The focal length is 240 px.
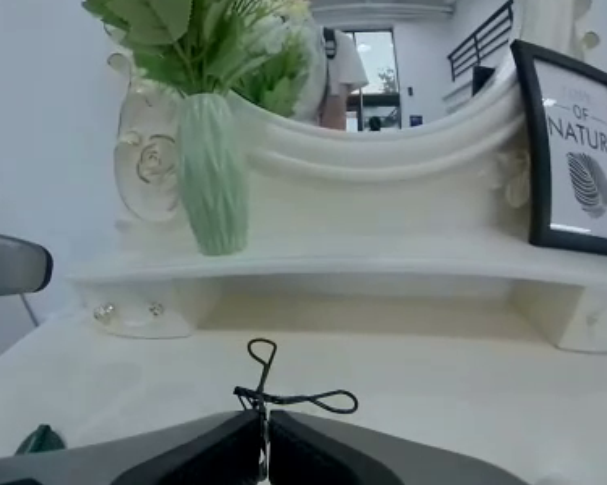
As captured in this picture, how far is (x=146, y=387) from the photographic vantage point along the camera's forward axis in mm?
158

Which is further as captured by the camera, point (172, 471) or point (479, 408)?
point (479, 408)

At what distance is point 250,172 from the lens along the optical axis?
269 mm

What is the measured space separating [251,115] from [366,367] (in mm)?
265

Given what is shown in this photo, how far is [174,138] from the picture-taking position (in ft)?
0.874

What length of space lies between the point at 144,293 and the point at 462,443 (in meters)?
0.286

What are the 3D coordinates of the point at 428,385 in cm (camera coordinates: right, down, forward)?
(10.0, 10.5, 16.0)

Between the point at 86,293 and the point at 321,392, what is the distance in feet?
0.897

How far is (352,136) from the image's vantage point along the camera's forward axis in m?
0.247

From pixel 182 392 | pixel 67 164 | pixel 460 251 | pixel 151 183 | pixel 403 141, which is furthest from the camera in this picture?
pixel 67 164

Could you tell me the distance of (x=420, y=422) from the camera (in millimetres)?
130

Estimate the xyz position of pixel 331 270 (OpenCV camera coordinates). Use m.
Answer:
(0.020, 0.020, 0.176)

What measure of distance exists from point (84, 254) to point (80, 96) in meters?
0.306

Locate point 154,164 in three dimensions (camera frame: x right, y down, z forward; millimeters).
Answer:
(-175, -101, 264)

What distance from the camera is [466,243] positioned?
0.211 m

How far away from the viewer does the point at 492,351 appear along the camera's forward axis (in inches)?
7.39

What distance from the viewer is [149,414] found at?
132mm

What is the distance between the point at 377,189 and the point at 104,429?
33.2cm

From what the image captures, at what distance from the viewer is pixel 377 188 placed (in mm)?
261

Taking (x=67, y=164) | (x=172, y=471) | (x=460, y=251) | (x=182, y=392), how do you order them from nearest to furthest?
(x=172, y=471) < (x=182, y=392) < (x=460, y=251) < (x=67, y=164)

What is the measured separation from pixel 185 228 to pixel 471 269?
315 millimetres

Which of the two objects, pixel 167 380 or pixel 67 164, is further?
pixel 67 164
